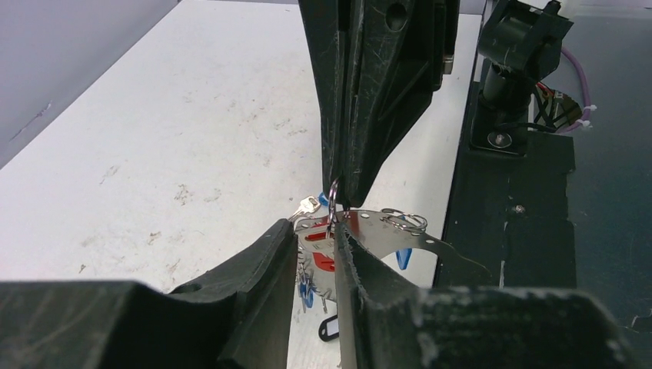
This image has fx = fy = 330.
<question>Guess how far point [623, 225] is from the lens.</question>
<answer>Around 36.4 cm.</answer>
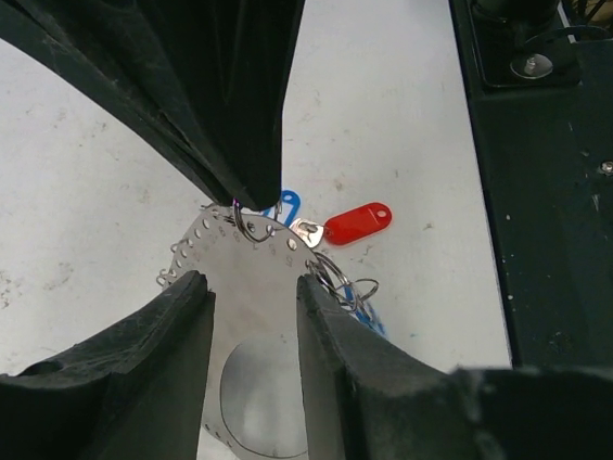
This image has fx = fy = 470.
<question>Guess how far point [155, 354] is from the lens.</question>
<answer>Around 8.1 cm.</answer>
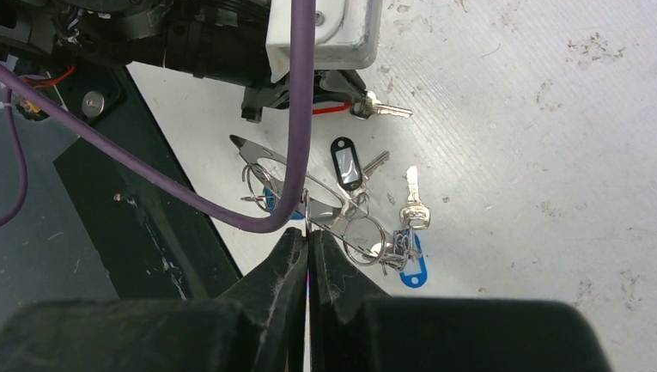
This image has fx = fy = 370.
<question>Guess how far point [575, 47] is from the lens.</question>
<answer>Around 29.3 cm.</answer>
